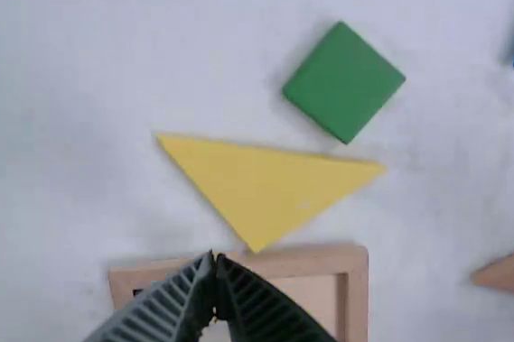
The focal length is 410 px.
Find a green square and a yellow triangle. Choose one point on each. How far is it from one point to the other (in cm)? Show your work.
Green square: pixel (344, 81), depth ≈ 15.6 cm
Yellow triangle: pixel (266, 187), depth ≈ 16.8 cm
Difference in the image plane ≈ 4.9 cm
Depth difference = 16.8 - 15.6 = 1.2 cm
Straight-line distance = √(difference in the image plane² + depth difference²) = √(4.9² + 1.2²) = 5.0 cm
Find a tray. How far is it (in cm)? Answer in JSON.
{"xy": [357, 289], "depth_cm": 18.6}
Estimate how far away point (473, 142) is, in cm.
16.2
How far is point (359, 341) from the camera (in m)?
0.199
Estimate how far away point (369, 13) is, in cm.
14.8
